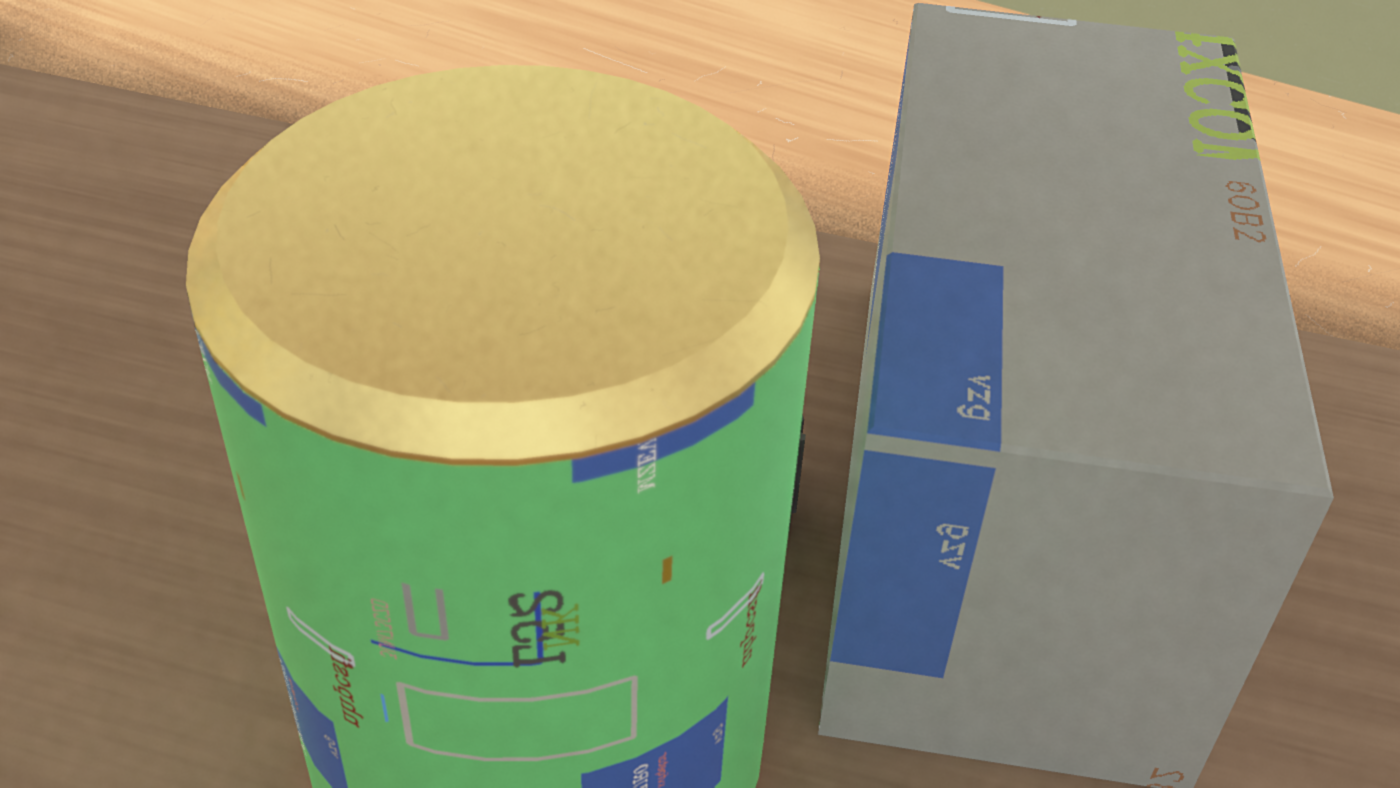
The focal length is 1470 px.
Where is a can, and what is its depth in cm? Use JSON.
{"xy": [514, 426], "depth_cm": 14.8}
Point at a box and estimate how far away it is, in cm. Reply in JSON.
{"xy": [1070, 407], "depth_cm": 20.5}
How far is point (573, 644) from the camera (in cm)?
17.0
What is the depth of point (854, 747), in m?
0.249
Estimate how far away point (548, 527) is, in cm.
15.6
